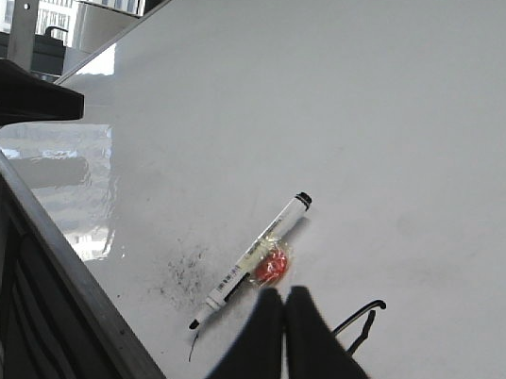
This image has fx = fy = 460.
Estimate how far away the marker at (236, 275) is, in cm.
35.9
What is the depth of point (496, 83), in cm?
40.5
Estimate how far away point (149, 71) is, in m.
0.74
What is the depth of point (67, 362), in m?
0.56
